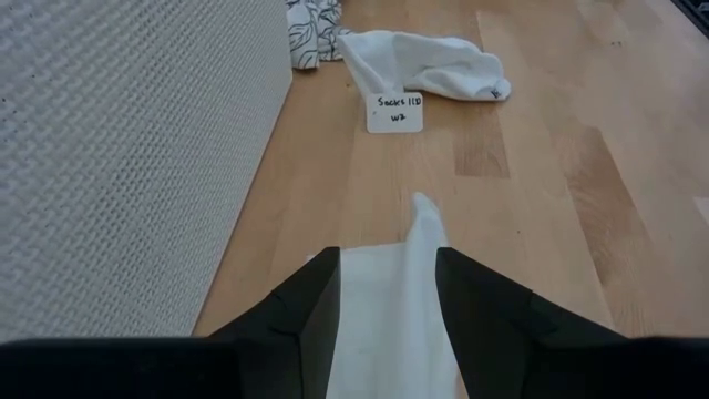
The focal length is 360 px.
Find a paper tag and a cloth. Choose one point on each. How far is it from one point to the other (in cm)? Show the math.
Paper tag: pixel (394, 110), depth ≈ 31.4 cm
Cloth: pixel (397, 61), depth ≈ 32.2 cm
Offset across the image ≈ 4.6 cm
Depth offset = 32.2 - 31.4 = 0.8 cm
Straight-line distance = √(offset across the image² + depth offset²) = √(4.6² + 0.8²) = 4.7 cm
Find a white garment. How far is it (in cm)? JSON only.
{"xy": [394, 364], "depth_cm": 19.0}
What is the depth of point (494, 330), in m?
0.072
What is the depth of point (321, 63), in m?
0.386
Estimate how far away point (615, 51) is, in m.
0.386
